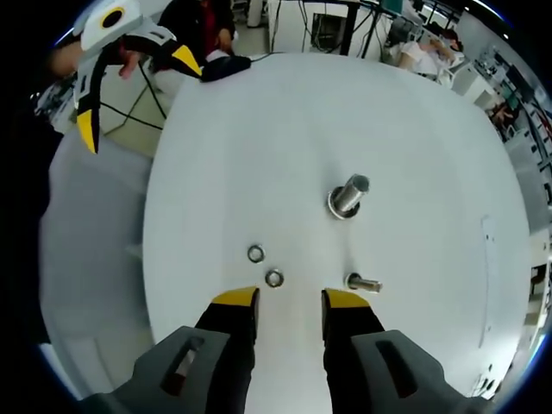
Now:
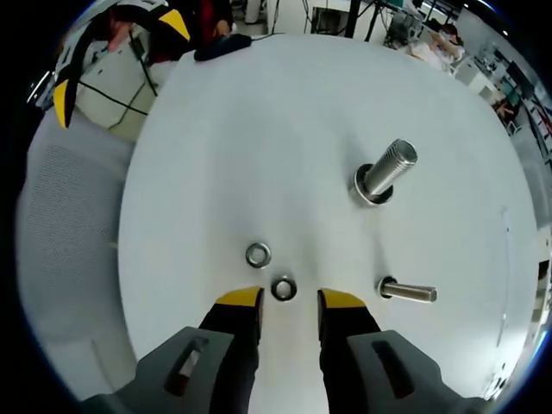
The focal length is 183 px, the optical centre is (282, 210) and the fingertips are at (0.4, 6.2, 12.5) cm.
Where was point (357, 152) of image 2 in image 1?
[336, 171]
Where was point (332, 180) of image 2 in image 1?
[312, 198]
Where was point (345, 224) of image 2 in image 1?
[321, 233]
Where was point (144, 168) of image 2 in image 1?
[163, 185]
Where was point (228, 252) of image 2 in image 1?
[231, 253]
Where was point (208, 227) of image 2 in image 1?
[218, 233]
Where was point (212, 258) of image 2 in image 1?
[221, 256]
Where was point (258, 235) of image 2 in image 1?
[255, 239]
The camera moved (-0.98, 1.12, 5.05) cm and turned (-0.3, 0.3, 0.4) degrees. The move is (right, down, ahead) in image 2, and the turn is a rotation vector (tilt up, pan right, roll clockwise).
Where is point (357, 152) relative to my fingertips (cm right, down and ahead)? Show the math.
In image 1: (336, 171)
Lens distortion: too large to triangulate
Depth ~ 15.7 cm
Right of the camera ~ 7.1 cm
Down from the camera ~ -5.5 cm
From the fingertips = (right, down, depth) - fingertips = (7.1, -5.5, 15.7) - (0.4, 6.2, 12.5) = (6.7, -11.7, 3.2) cm
Between the fingers? no
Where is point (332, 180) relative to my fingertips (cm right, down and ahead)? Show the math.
In image 1: (312, 198)
Lens distortion: small
With the camera's turn undone = (312, 198) rotated by (0.3, -0.3, -0.4) degrees = (311, 197)
Shift in x = 311 - 332 = -21 px
Pixels from centre = 311 - 282 = 29 px
Depth = (focal length * move right - pixels from centre * move ahead) / shift = (183 * (-0.98) - 29 * 5.05) / (-21) = (-179.34 - 146.45) / (-21) = -325.79 / (-21) = 15.5 cm
Right of the camera ~ 4.4 cm
Down from the camera ~ -2.6 cm
From the fingertips = (right, down, depth) - fingertips = (4.4, -2.6, 15.5) - (0.4, 6.2, 12.5) = (4.0, -8.8, 3.0) cm
Between the fingers? no
